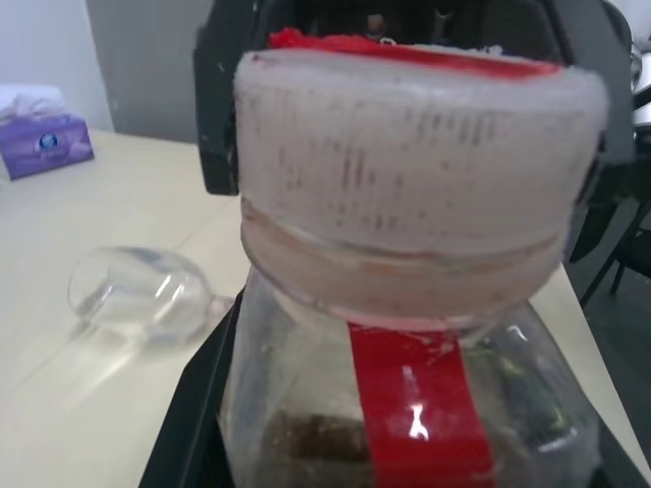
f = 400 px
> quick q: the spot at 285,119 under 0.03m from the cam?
Nope.
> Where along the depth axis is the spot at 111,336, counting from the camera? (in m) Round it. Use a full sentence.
From where the picture was taken, the spot at 111,336 is about 0.28m away.
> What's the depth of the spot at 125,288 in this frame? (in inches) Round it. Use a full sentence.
From where the picture was taken, the spot at 125,288 is about 10in away.
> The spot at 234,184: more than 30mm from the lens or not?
Yep.
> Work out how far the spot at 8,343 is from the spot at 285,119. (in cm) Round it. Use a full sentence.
The actual distance between the spot at 8,343 and the spot at 285,119 is close to 32cm.
